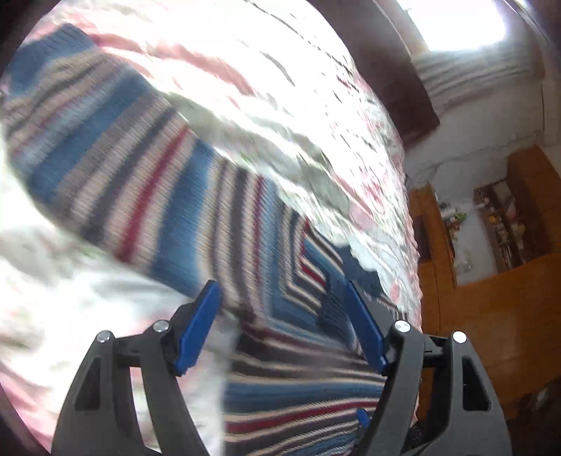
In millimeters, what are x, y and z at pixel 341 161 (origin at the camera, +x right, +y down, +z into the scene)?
(160, -186, 543)

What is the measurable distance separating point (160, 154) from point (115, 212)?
6.6 centimetres

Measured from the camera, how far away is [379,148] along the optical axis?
907 millimetres

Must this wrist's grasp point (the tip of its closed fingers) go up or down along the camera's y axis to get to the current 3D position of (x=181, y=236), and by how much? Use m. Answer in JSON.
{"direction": "up", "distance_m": 0.031}

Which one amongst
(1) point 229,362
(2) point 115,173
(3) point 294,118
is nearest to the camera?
(2) point 115,173

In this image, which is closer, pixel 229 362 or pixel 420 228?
pixel 229 362

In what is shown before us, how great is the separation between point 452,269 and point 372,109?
59.64 inches

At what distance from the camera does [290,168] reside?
1.075 feet

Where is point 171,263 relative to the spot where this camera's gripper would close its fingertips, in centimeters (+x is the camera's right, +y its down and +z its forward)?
(-7.9, -1.1, 0.9)

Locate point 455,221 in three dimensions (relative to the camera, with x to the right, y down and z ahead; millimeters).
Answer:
(2122, -120, 1994)

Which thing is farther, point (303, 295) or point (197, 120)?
point (303, 295)

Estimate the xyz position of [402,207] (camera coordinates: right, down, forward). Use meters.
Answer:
(0.603, -0.121, 0.953)

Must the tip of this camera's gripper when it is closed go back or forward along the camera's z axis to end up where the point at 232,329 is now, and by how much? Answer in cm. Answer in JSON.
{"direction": "forward", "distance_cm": 3.5}

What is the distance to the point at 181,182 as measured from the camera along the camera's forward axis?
16.8 cm

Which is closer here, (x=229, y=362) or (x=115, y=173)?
(x=115, y=173)

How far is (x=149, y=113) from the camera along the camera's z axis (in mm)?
149

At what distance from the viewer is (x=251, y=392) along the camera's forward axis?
0.16 m

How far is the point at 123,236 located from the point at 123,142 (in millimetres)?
78

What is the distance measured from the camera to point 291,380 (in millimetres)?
203

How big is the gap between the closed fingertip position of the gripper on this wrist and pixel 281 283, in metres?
0.11

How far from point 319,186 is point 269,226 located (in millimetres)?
182

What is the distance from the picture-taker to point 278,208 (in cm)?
27.9

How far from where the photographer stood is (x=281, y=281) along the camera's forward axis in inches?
9.45

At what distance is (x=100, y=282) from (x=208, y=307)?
0.08 meters

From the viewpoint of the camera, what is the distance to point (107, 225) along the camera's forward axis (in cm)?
10.8

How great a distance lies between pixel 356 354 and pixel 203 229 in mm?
331

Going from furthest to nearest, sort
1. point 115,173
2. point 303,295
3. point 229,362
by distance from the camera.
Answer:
point 303,295 → point 229,362 → point 115,173
